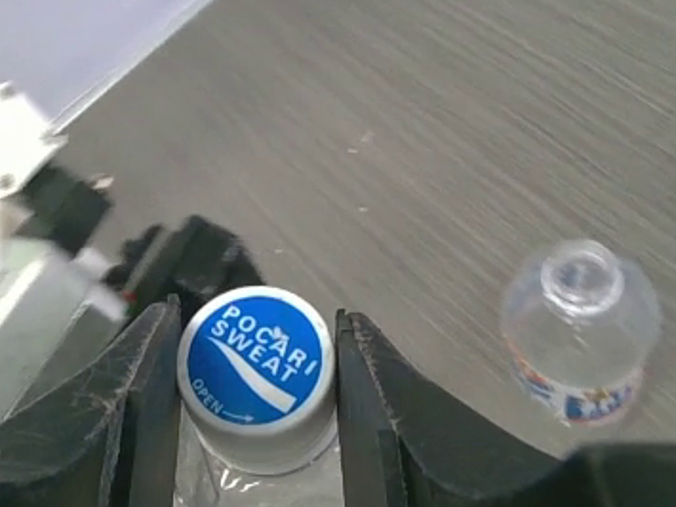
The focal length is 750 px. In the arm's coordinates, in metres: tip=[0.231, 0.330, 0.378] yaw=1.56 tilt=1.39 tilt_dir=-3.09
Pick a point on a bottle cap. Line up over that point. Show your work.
Bottle cap: at (256, 355)
Going straight down, the gripper lands at: (262, 329)
Gap right in the image ~ 0.004 m
Gap up in the image ~ -0.010 m
Image right, in the arm's axes = (cos(yaw), sin(yaw)) = (cos(1.56), sin(1.56)) = (0.011, 1.000)
Image up, in the arm's axes = (-sin(yaw), cos(yaw)) = (-1.000, 0.011)
Move = gap right * image right + gap up * image up = 0.004 * (0.011, 1.000) + (-0.010) * (-1.000, 0.011) = (0.010, 0.004) m
New position = tip + move = (0.231, 0.330) + (0.010, 0.004) = (0.241, 0.334) m
Distance to move = sqrt(0.010**2 + 0.004**2) = 0.011 m
Lined up before the move (within 0.02 m)? 0.011 < 0.02, so yes
